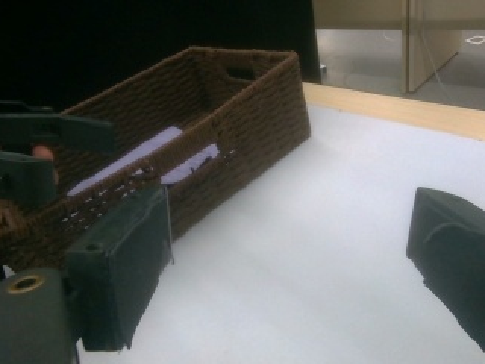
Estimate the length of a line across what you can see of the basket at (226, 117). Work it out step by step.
Actual span: about 36.6 cm
Edges: (1, 235), (301, 81)
Span in the image = sqrt((301 - 1)^2 + (235 - 81)^2) = 337 px
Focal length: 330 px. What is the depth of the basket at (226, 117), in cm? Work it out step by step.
Distance = focal length * actual span / span in the image = 330 * 36.6 / 337 = 35.8 cm
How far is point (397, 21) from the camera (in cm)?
156.1
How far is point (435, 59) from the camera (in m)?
1.795
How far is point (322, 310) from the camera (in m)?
0.276
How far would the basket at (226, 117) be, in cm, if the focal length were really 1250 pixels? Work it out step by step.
Distance = focal length * actual span / span in the image = 1250 * 36.6 / 337 = 135.8 cm
